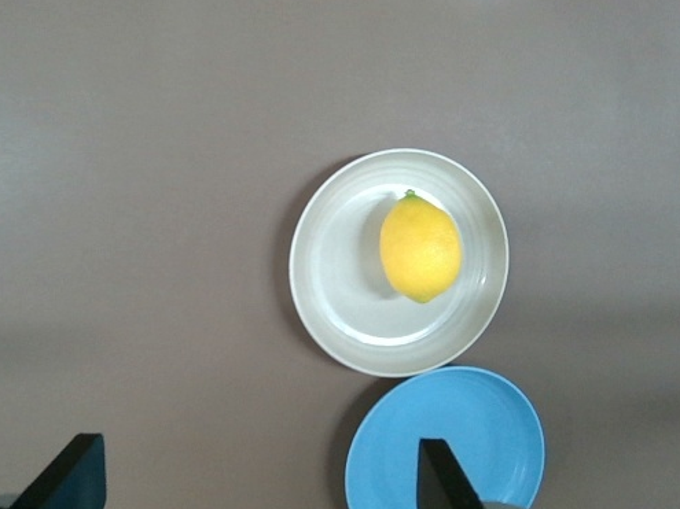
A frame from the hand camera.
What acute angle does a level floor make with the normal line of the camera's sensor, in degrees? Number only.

74

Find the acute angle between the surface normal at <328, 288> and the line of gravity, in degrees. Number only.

8

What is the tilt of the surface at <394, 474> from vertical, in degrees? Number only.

86

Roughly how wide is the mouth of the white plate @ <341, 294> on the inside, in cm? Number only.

19

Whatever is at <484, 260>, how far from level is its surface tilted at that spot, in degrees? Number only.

28

